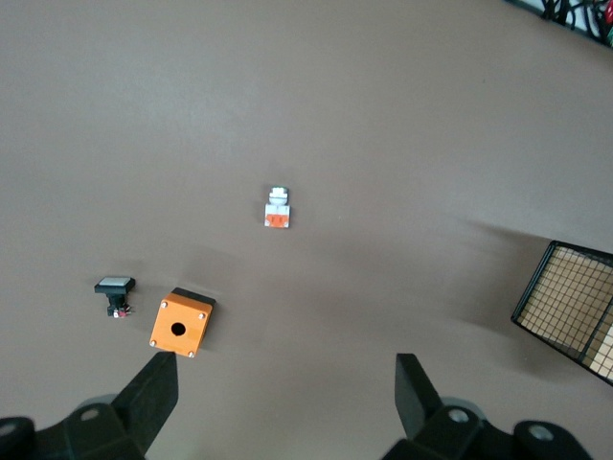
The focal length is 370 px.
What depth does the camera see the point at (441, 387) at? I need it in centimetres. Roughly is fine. 66 cm
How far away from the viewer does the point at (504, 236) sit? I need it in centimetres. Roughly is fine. 63 cm
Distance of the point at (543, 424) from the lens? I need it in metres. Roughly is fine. 0.10 m
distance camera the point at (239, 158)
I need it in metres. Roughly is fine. 0.58 m
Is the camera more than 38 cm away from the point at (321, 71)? Yes
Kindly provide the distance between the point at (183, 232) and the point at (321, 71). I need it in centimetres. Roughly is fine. 33 cm
